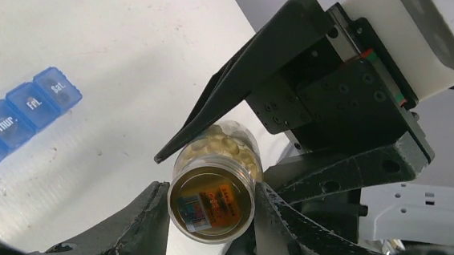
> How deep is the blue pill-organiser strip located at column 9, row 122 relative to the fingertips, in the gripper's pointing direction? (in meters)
Along the gripper's pointing direction, the blue pill-organiser strip located at column 9, row 122 lies ahead of the fingertips by 0.097 metres.
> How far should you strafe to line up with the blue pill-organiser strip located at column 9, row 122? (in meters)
The lateral shift required before the jaws line up with the blue pill-organiser strip located at column 9, row 122 is 0.168 metres to the left.
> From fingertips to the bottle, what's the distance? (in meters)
The bottle sits 0.017 metres from the gripper's fingertips.
